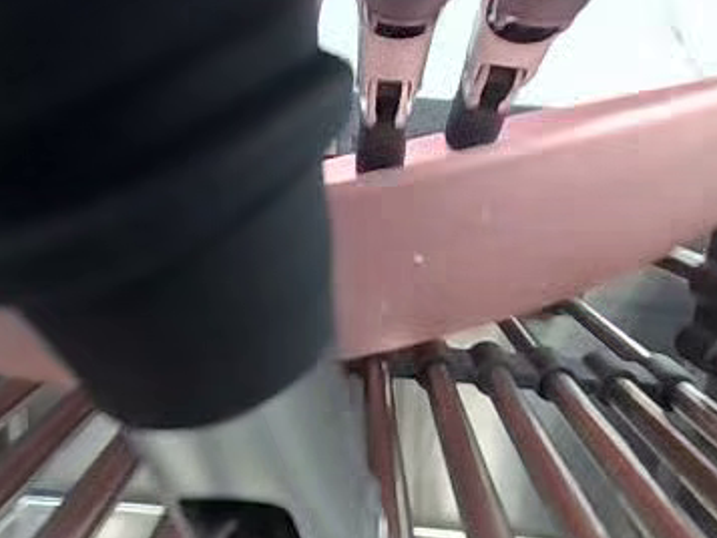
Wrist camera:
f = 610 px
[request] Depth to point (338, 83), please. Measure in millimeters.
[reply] 62
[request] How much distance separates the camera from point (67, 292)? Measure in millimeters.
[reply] 53
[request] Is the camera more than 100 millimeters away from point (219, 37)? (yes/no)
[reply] No
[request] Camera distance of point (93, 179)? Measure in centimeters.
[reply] 4.8
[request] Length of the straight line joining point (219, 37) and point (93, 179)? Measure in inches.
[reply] 0.6
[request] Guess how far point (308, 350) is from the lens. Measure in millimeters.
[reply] 66
